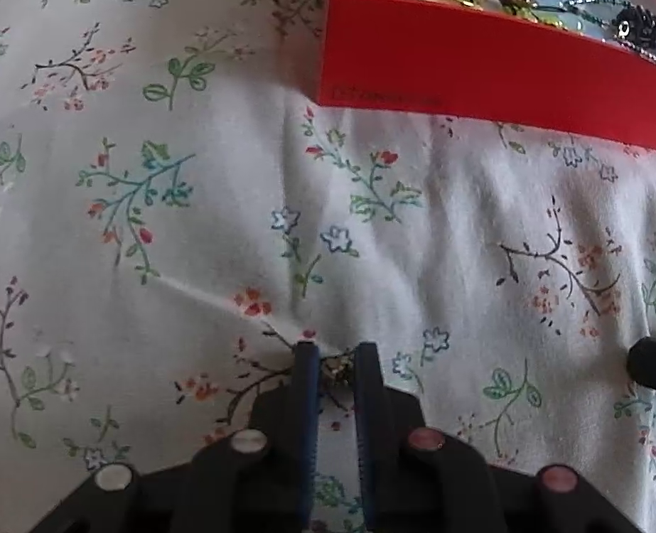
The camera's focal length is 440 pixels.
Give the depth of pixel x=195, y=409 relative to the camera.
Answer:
0.125 m
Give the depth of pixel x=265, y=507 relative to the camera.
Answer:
0.067 m
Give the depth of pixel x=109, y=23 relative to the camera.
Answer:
0.161 m
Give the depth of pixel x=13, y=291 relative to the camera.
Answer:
0.131 m
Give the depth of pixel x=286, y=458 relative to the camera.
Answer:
0.076 m
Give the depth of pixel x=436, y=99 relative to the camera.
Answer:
0.153 m
